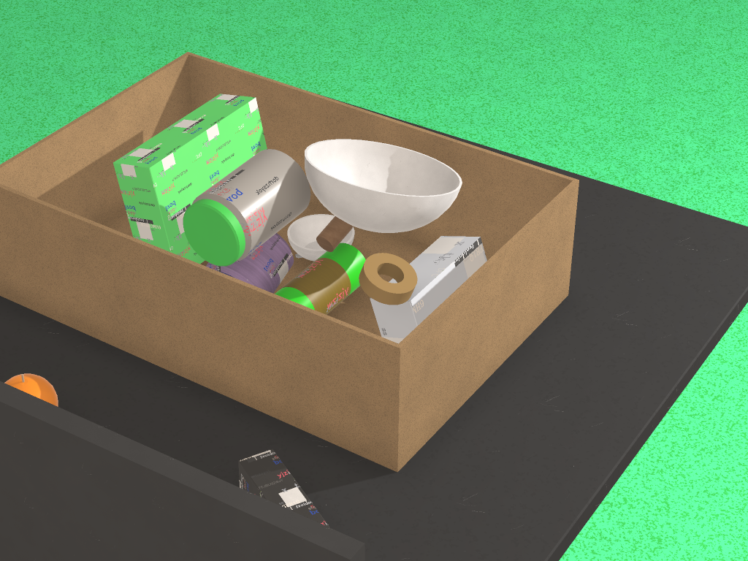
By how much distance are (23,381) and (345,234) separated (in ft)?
1.470

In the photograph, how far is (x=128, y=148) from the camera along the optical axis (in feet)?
6.999

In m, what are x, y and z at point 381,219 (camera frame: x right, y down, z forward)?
(0.009, -0.071, 1.855)

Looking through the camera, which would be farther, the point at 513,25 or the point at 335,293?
the point at 513,25

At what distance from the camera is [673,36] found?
13.566 ft

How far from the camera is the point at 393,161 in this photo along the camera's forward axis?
200.7 cm

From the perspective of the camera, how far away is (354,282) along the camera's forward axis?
1.973 meters

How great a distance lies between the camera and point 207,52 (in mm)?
4044

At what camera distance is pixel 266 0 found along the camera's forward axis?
4.296 metres

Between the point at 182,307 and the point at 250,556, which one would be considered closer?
the point at 250,556

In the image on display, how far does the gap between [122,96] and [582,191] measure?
64.4 centimetres

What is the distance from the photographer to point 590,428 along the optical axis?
1803 millimetres

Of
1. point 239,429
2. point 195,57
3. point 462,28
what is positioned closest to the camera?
point 239,429

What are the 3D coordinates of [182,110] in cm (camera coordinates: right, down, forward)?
(-26.4, -23.5, 220.9)

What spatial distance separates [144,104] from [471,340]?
0.614 metres

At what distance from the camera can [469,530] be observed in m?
1.667

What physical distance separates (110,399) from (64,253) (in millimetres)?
186

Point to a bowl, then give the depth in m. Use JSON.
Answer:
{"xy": [380, 176], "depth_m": 2.005}

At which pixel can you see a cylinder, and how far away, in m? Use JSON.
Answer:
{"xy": [333, 234], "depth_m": 1.968}
